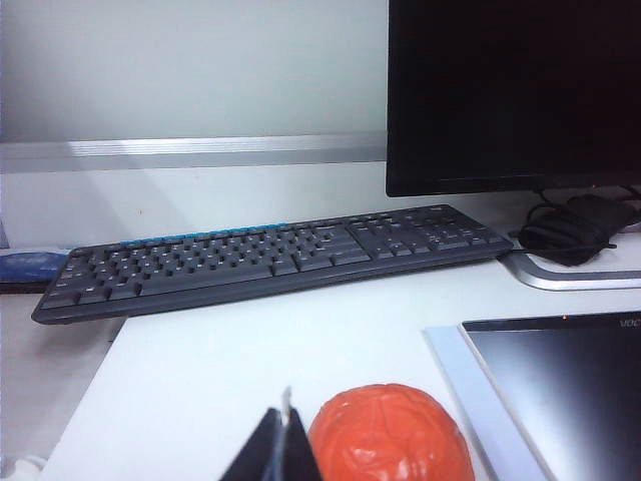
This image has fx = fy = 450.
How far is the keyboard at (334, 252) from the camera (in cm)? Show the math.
Real size ≈ 43.0 cm
Edge pixels: (48, 289), (495, 232)
Size in pixels = sqrt((495 - 48)^2 + (289 - 232)^2) = 451 px
Depth = focal length * real size / size in pixels = 450 * 43.0 / 451 = 42.9 cm
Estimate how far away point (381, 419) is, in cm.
19.3
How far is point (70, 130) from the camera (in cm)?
55.9
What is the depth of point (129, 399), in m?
0.294
